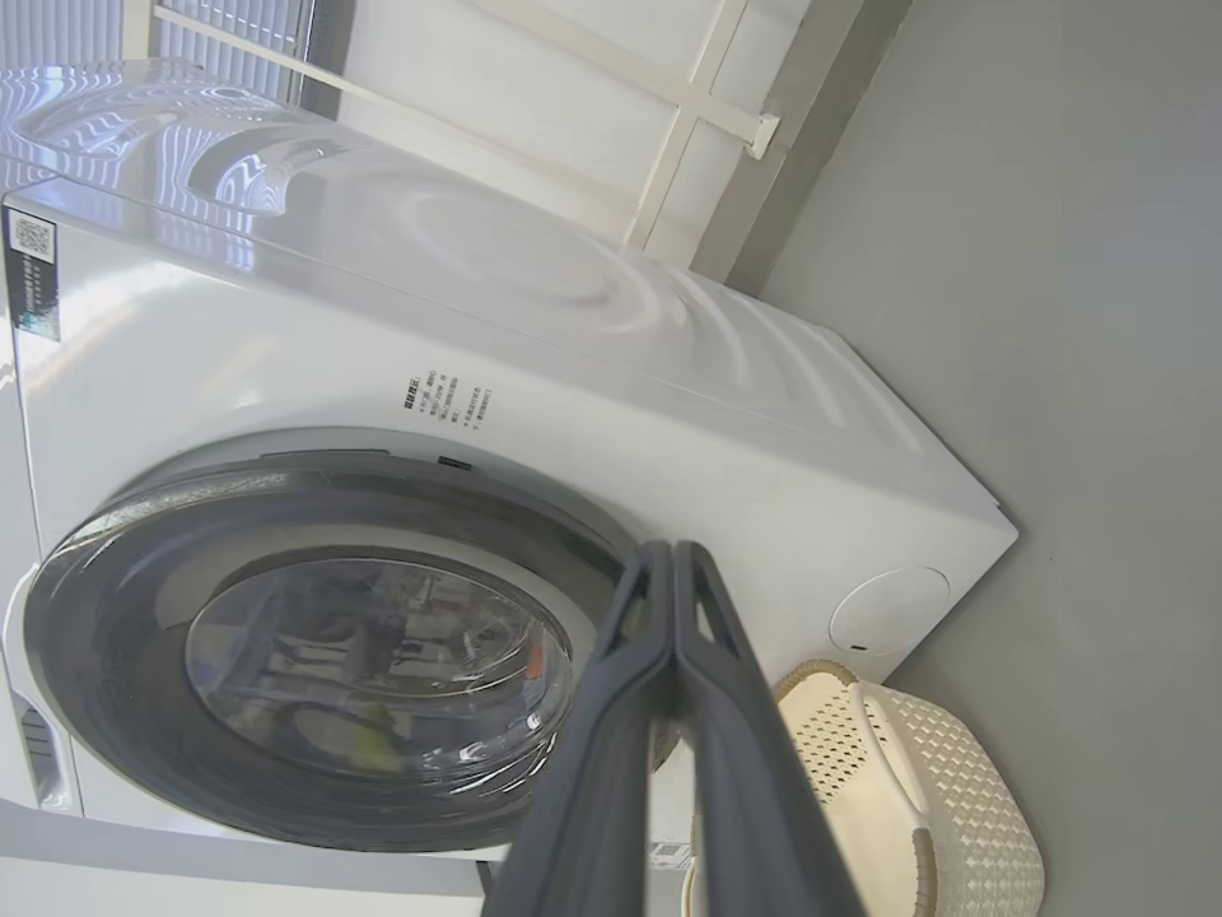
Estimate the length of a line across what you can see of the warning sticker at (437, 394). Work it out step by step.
Physical span ~ 4.6 cm
Endpoints: (408, 385), (486, 411)
Span in pixels = sqrt((486 - 408)**2 + (411 - 385)**2) = 82 px
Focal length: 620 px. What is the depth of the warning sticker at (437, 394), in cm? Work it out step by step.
Depth = focal length * physical span / span in pixels = 620 * 4.6 / 82 = 34.8 cm
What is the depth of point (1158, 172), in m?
0.449
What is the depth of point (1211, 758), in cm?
32.7
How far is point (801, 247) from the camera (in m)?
0.981
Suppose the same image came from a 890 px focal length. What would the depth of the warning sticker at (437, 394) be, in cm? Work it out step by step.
Depth = focal length * physical span / span in pixels = 890 * 4.6 / 82 = 49.9 cm
